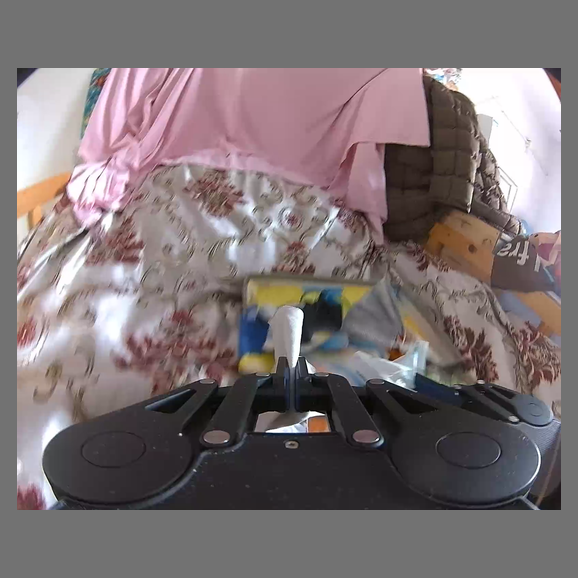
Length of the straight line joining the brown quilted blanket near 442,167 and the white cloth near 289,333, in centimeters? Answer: 76.3 centimeters
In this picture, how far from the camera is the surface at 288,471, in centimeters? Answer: 4.9 centimeters
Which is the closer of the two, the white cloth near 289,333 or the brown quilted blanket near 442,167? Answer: the white cloth
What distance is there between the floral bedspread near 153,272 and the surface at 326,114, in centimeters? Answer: 88.8 centimeters
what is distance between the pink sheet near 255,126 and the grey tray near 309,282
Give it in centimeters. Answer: 66.8 centimeters
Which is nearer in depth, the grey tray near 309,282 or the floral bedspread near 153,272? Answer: the floral bedspread
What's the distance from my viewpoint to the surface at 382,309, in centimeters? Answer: 35.5 centimeters
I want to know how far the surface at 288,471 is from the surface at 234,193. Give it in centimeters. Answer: 62.9 centimeters
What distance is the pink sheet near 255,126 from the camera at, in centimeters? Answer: 75.9 centimeters
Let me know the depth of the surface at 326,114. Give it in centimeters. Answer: 80.5 centimeters
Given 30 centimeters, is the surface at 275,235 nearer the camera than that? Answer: no
